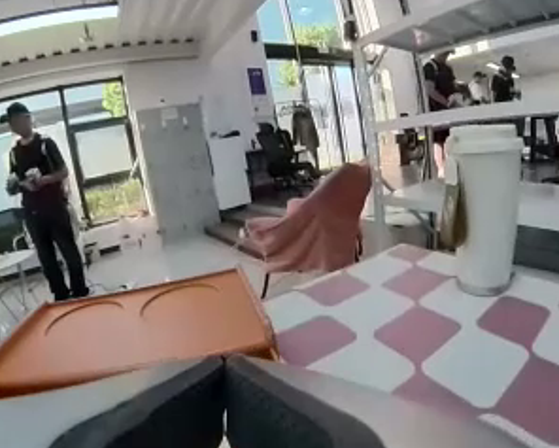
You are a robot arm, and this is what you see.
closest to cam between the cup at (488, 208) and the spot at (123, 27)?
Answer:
the cup at (488, 208)
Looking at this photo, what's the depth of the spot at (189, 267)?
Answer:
9.2 ft
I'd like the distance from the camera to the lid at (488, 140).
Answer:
0.9 ft
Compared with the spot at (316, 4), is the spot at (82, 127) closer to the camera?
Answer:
yes
